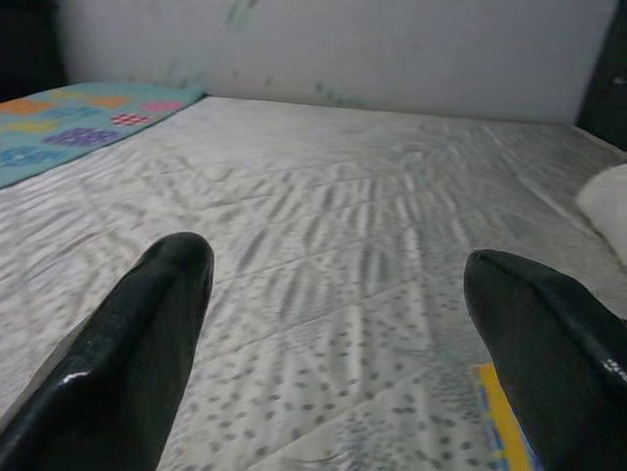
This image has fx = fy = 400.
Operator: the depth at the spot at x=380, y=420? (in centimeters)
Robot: about 29.3 centimeters
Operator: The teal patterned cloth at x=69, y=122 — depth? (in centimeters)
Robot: about 96.6 centimeters
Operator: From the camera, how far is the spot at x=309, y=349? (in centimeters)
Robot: about 35.1 centimeters
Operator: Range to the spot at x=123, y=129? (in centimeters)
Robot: about 95.1 centimeters
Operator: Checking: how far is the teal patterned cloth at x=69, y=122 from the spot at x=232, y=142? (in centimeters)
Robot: about 42.6 centimeters
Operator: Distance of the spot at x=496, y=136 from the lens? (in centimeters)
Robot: about 106.6 centimeters
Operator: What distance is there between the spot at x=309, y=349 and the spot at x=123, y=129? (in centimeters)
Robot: about 83.3 centimeters
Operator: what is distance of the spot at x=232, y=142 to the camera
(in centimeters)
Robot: about 89.2 centimeters
